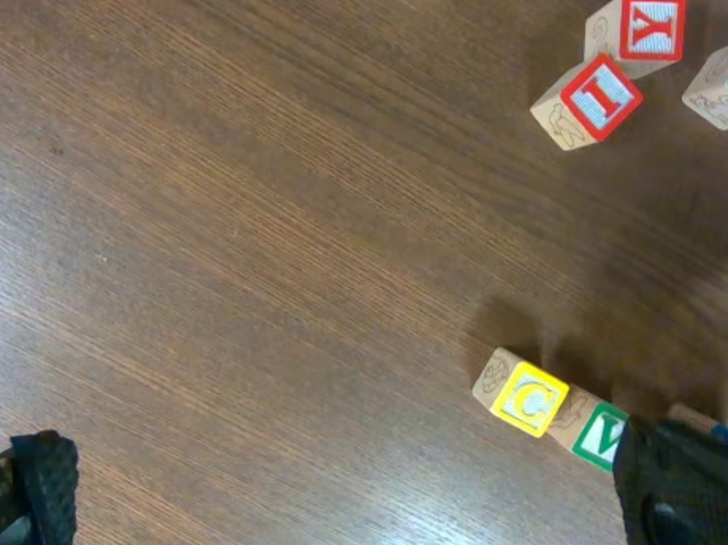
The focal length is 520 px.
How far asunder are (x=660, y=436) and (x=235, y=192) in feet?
0.725

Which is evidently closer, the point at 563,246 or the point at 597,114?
the point at 597,114

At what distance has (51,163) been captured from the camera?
249mm

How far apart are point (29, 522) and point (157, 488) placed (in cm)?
21.5

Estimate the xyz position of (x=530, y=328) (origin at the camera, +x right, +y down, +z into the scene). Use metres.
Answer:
(0.089, 0.030, 0.283)

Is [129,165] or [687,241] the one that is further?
[687,241]

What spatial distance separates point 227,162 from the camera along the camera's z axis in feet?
0.848

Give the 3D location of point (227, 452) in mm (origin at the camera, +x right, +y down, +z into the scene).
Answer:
(-73, 96, 271)

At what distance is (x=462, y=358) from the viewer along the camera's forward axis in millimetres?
281

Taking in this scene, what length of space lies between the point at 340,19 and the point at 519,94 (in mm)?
100

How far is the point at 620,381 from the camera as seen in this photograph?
292mm

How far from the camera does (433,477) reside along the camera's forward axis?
0.934 feet

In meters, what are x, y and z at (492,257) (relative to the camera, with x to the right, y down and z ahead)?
(0.067, -0.008, 0.278)

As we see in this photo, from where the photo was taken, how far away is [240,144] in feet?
0.848

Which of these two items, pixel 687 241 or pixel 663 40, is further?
pixel 687 241

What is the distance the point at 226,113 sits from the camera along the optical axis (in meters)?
0.256

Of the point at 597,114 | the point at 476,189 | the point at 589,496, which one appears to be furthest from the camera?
the point at 589,496

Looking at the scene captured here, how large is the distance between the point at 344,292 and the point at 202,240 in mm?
78

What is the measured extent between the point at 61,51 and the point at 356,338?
20.7 centimetres

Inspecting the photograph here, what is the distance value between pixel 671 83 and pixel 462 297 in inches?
6.23

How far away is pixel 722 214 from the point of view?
0.953 feet

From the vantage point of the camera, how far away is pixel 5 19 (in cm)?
24.1

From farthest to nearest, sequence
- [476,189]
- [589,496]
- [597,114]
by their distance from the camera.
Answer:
1. [589,496]
2. [476,189]
3. [597,114]
